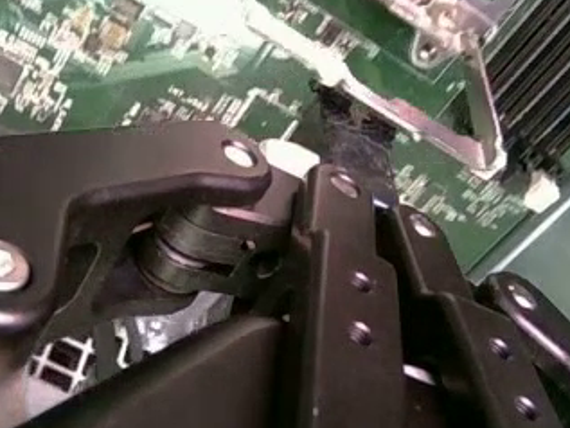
farther target (the point at (213,247), the point at (311,159)): point at (311,159)
further back: the point at (285,398) or the point at (358,72): point at (358,72)
depth difference (the point at (319,27) farther than the point at (216,252)) (inches): 3.4
the point at (124,47) camera distance (inches): 8.0
